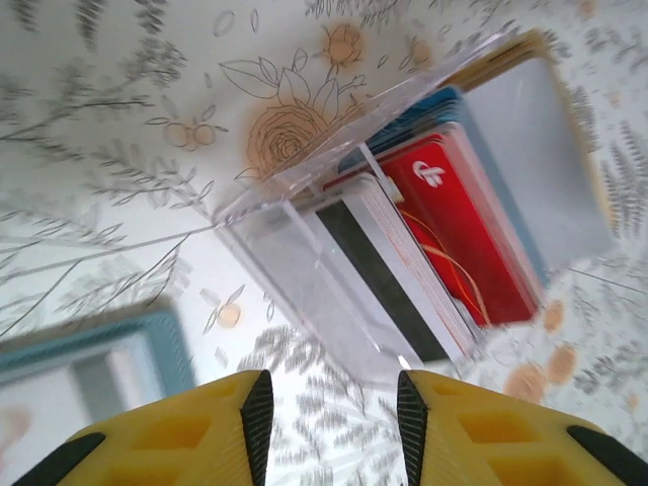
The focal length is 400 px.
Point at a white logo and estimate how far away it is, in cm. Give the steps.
Pixel: (430, 174)
Endpoints: (413, 169), (442, 179)
Size in pixels = √((442 - 413)² + (179 - 169)²) = 31 px
True size ≈ 1.0 cm
Distance from the camera = focal length · true size / size in pixels = 400 · 1.0 / 31 = 12.9 cm
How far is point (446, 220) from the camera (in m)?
0.14
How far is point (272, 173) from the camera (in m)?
0.17
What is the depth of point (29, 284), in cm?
13.9
